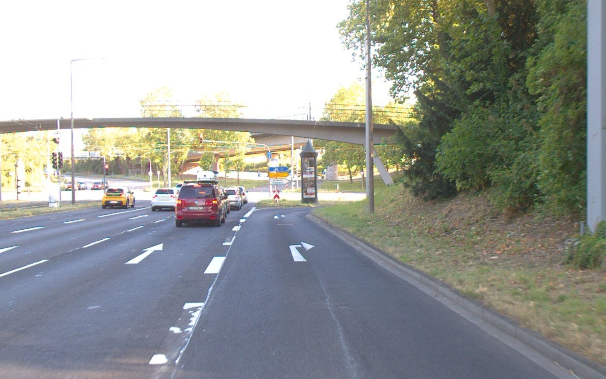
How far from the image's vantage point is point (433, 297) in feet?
30.7

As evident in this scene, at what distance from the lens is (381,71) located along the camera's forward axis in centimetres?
3273

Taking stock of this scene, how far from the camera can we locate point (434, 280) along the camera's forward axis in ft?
33.4

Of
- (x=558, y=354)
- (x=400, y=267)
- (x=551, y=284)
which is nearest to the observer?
(x=558, y=354)

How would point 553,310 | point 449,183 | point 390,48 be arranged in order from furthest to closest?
point 390,48
point 449,183
point 553,310

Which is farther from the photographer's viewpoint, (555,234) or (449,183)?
(449,183)

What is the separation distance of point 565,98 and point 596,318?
7359mm

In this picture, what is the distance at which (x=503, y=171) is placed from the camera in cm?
1589

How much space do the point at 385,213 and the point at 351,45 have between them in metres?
22.4

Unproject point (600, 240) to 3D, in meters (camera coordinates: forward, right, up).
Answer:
(9.58, 4.30, -0.70)

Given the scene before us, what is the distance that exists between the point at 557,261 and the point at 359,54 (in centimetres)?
3717

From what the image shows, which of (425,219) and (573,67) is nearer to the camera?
(573,67)

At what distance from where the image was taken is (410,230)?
60.8 feet

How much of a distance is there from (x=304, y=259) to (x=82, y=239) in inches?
354

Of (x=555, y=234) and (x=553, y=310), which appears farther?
(x=555, y=234)

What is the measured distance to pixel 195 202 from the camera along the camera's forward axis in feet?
84.6

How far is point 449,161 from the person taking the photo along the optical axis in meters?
19.8

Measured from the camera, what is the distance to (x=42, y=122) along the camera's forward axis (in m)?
54.4

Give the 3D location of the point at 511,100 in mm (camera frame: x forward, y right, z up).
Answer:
(18638, 5846, 2370)

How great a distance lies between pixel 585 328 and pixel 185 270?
26.0 ft

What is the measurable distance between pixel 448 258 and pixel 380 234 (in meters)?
5.78

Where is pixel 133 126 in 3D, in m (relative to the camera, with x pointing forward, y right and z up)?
(54.36, -13.61, 4.86)

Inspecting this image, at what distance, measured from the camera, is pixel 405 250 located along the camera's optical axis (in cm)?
1422
